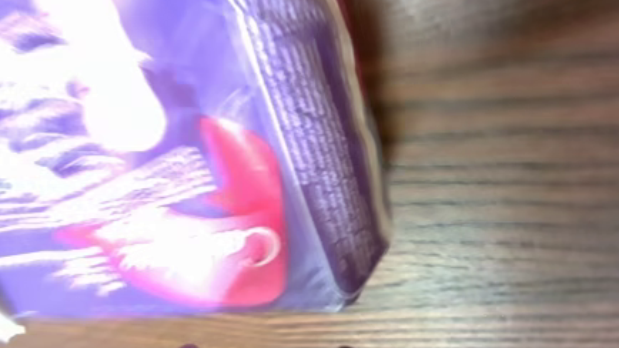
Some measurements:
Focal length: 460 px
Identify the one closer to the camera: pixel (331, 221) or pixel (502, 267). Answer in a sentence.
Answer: Of pixel (502, 267) and pixel (331, 221), the one nearer the lens is pixel (331, 221).
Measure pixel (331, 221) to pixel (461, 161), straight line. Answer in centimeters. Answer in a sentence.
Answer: The estimated distance from pixel (461, 161) to pixel (331, 221) is 4.1 cm.
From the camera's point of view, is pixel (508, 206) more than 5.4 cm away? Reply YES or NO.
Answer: YES.
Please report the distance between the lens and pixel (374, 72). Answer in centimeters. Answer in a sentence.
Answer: Pixel (374, 72) sits 12.8 cm from the camera.
